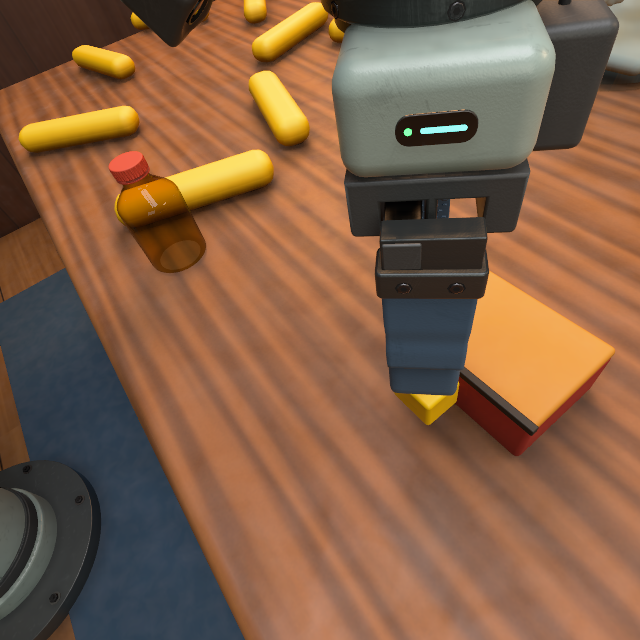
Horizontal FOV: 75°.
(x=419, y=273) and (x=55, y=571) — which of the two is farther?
(x=55, y=571)

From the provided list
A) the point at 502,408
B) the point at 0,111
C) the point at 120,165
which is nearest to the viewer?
the point at 502,408

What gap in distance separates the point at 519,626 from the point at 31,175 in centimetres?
88.6

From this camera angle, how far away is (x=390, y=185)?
11.5 centimetres

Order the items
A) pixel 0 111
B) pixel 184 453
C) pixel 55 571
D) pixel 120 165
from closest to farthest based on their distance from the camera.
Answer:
1. pixel 184 453
2. pixel 120 165
3. pixel 0 111
4. pixel 55 571

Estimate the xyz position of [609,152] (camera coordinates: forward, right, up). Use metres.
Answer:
(0.504, 0.348, 0.202)

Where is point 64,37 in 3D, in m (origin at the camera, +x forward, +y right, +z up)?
(1.730, -1.056, 1.168)

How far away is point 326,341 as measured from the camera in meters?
0.405

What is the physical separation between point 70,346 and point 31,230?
34.94 inches

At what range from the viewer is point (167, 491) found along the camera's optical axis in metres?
1.110

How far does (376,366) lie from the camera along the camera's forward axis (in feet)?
1.243

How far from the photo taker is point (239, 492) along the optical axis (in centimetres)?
33.0

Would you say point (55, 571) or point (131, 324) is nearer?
point (131, 324)

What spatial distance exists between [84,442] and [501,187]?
1.414 metres

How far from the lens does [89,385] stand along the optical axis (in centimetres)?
137.0

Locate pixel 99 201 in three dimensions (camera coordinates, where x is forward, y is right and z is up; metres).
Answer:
(0.630, -0.332, 0.178)

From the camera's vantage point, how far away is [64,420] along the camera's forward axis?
130.3 cm

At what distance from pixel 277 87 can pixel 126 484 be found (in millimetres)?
1051

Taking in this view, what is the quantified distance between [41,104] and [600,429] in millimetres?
1157

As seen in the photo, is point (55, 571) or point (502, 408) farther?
point (55, 571)

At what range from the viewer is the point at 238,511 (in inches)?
12.67

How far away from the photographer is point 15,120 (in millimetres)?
884

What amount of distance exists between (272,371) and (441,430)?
159 millimetres
